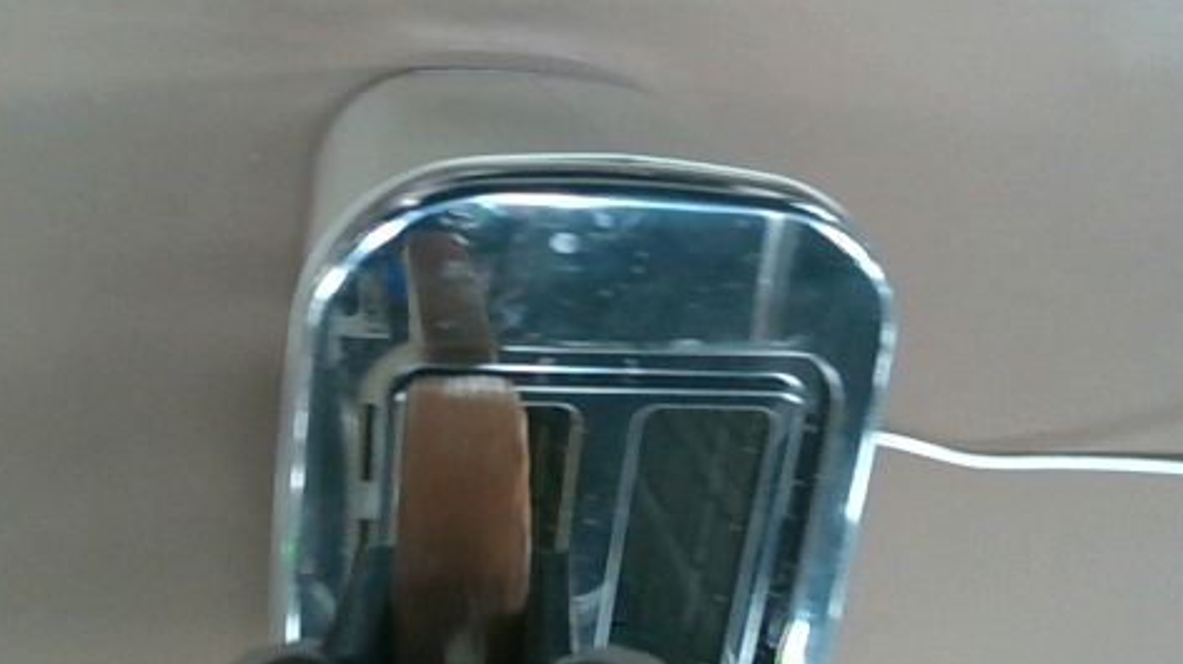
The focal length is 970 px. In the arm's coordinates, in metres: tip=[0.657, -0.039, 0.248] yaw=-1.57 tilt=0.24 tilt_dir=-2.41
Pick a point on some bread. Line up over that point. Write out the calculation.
Bread: pixel (459, 590)
Going straight down, the gripper lands at: (471, 610)
Offset right in the image ≈ -0.003 m
Offset up in the image ≈ 0.019 m
Image right, in the arm's axes = (cos(yaw), sin(yaw)) = (cos(-1.57), sin(-1.57)) = (0.001, -1.000)
Image up, in the arm's axes = (-sin(yaw), cos(yaw)) = (1.000, 0.001)
Move = offset right · image right + offset up · image up = -0.003 · (0.001, -1.000) + 0.019 · (1.000, 0.001) = (0.019, 0.003) m
Goal = tip + move = (0.657, -0.039) + (0.019, 0.003) = (0.676, -0.036) m
Distance to move = √(0.019² + 0.003²) = 0.019 m
Lined up before the move (within 0.02 m)? 0.019 < 0.02, so yes
